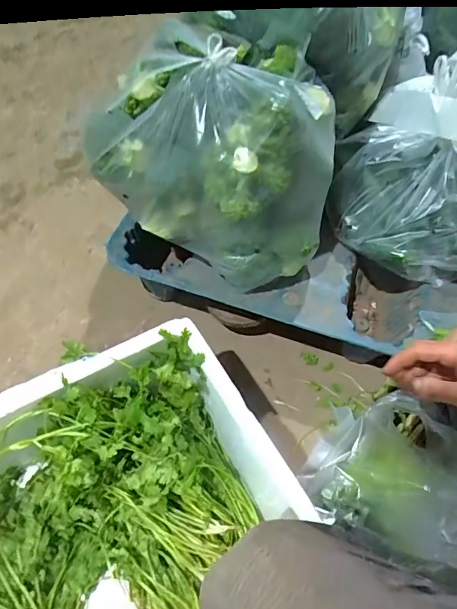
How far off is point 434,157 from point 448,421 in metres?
0.457

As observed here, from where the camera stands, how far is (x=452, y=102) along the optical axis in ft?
2.293

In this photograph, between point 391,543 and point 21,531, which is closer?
point 391,543

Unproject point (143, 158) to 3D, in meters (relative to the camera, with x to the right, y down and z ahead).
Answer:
(-0.122, -0.208, 0.597)

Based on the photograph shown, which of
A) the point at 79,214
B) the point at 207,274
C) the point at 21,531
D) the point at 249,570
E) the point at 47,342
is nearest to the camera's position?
the point at 249,570

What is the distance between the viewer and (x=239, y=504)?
0.581m

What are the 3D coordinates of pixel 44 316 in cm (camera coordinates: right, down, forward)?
(-35.9, 2.4, 81.8)

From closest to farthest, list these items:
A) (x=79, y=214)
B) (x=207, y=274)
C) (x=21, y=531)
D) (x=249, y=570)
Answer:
(x=249, y=570) < (x=21, y=531) < (x=207, y=274) < (x=79, y=214)

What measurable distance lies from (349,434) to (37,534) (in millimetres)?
455

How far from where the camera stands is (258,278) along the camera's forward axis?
2.227 ft

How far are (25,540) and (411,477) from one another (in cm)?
50.9

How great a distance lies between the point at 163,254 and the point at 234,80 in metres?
0.348

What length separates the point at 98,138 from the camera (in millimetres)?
606

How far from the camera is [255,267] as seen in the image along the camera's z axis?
0.657m

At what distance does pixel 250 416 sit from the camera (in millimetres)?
533

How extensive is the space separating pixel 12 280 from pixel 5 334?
0.418 feet

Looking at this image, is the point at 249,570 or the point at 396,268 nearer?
the point at 249,570

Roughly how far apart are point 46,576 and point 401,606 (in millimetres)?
450

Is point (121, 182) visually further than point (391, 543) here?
Yes

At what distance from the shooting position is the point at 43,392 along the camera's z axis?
51.7 centimetres

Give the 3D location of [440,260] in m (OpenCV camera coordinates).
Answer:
(0.352, -0.073, 0.695)

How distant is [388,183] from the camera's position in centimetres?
75.6

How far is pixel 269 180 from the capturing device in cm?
56.8
